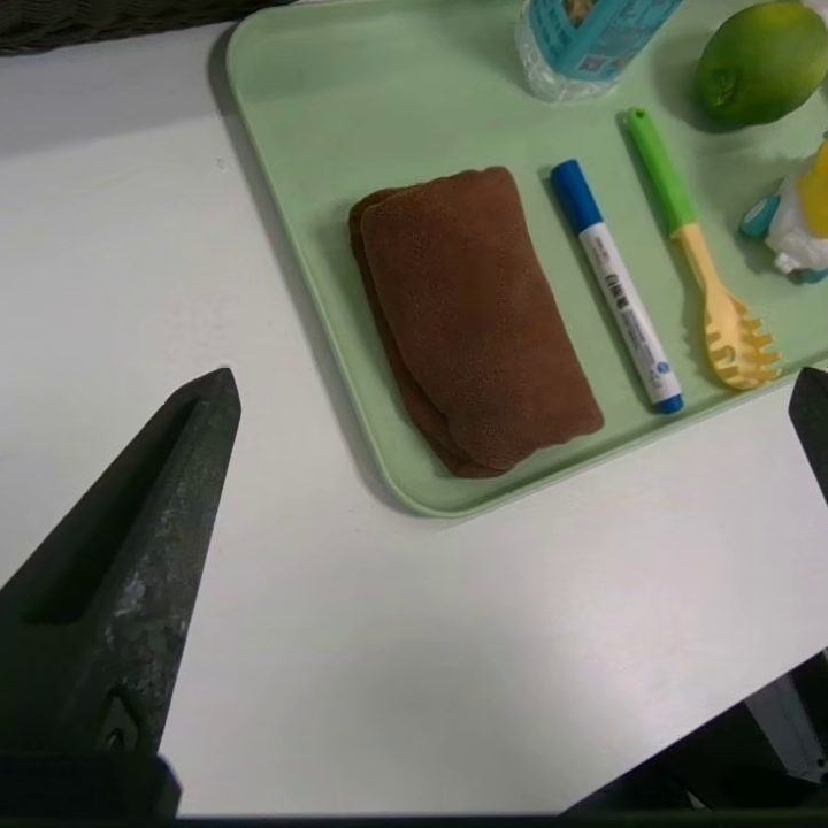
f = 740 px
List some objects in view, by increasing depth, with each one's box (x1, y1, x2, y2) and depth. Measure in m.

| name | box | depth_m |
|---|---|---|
| brown folded cloth | [348, 167, 603, 478] | 0.322 |
| blue plastic bottle | [515, 0, 682, 102] | 0.379 |
| blue and white marker | [551, 160, 683, 414] | 0.385 |

